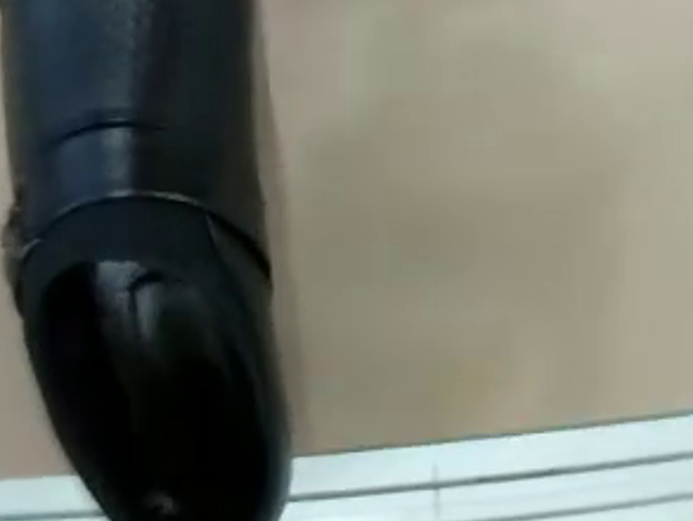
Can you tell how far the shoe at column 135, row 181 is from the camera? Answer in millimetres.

roughly 218 millimetres

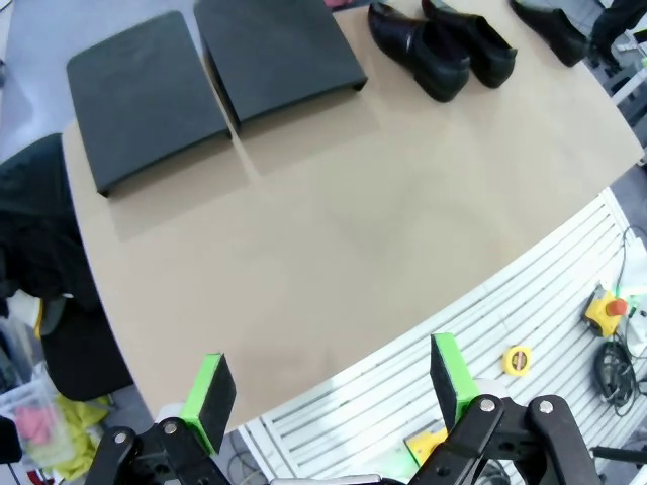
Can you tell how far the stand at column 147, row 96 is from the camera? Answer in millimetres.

roughly 468 millimetres

